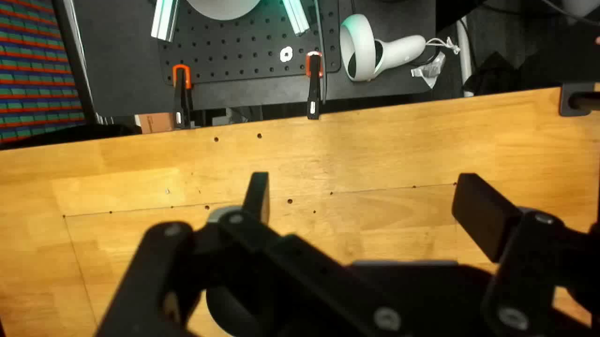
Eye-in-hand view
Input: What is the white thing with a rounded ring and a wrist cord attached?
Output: A VR controller
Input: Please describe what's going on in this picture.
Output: Seen from above, a black gripper is over a light wooden surface, with a dark perforated board, orange-and-black clamps and a white handheld controller beyond the wood's edge.
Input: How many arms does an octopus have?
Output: An octopus has eight arms.
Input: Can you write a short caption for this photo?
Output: A black robot gripper hovers over a wooden tabletop beside a dark work surface with clamps and a white controller.
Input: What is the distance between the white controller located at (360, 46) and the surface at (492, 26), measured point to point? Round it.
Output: 1.02 meters
